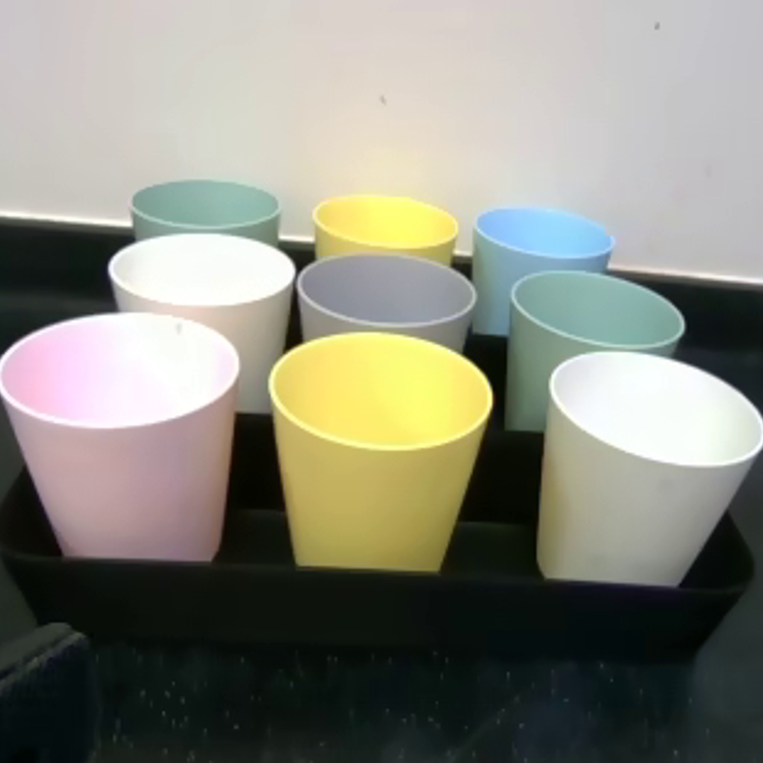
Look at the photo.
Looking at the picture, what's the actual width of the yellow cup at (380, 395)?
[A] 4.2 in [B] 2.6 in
B
